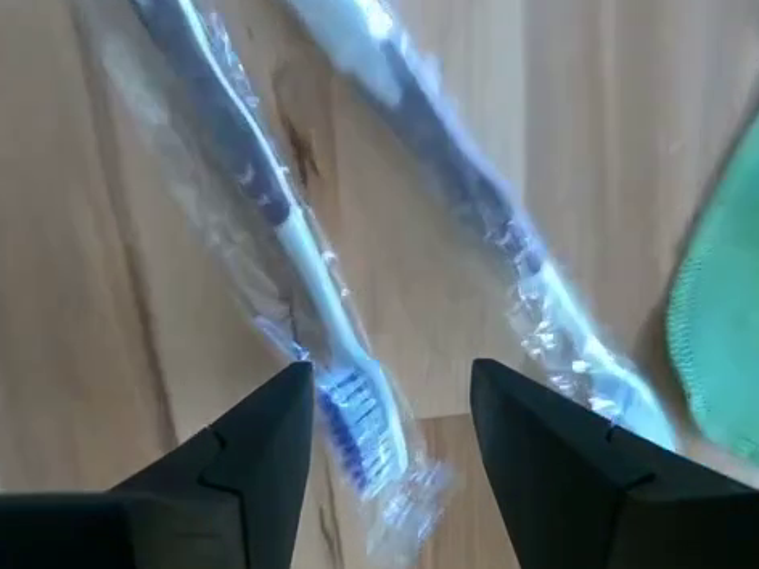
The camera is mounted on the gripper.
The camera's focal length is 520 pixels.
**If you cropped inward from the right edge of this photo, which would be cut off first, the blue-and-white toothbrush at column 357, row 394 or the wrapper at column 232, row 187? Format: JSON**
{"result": "the blue-and-white toothbrush"}

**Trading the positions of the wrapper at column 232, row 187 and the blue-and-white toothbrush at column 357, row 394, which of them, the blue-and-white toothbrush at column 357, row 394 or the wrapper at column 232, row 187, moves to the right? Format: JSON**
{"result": "the wrapper"}

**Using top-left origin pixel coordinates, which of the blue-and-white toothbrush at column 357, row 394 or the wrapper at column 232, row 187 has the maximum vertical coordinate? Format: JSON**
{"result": "the blue-and-white toothbrush"}

